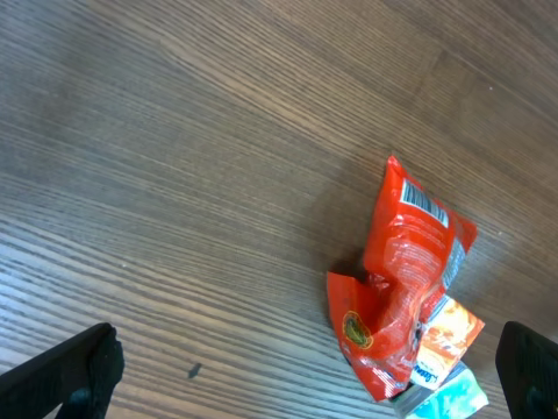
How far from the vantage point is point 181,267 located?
0.256 metres

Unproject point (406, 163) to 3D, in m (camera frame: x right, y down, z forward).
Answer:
(0.095, -0.034, 0.273)

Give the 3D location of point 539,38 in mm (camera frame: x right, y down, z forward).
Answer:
(201, -131, 273)

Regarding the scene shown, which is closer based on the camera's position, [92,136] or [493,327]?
[92,136]

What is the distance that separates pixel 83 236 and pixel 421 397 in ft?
0.923

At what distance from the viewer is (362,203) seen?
0.273 metres

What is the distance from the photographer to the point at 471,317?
285mm

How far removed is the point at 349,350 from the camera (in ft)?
0.852

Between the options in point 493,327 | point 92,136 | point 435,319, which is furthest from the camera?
point 493,327

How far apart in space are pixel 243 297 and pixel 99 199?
11.3 centimetres

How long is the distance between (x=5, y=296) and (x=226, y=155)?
0.156m

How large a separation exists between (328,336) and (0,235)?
0.225 m

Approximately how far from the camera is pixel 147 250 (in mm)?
248

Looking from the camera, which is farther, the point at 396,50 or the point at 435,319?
the point at 435,319

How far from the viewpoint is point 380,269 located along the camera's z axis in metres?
0.242

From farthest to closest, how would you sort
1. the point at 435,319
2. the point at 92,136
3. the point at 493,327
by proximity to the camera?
the point at 493,327
the point at 435,319
the point at 92,136

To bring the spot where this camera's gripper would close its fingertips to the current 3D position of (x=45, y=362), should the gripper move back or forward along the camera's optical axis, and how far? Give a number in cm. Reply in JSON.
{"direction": "back", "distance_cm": 1.9}

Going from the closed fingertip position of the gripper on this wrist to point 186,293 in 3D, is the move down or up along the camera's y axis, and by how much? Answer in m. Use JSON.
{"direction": "down", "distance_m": 0.023}

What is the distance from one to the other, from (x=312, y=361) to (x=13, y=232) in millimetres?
219

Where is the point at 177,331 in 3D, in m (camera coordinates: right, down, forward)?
(-0.069, 0.084, 0.265)

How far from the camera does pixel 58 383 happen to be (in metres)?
0.078

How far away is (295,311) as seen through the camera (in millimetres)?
282

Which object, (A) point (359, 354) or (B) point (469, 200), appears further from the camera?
(B) point (469, 200)

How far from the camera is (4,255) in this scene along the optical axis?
0.760 ft

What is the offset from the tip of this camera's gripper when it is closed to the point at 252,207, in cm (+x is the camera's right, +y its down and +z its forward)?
(-2.4, -3.5, 16.1)

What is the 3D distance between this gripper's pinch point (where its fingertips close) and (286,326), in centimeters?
19.6

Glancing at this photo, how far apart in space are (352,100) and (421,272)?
123mm
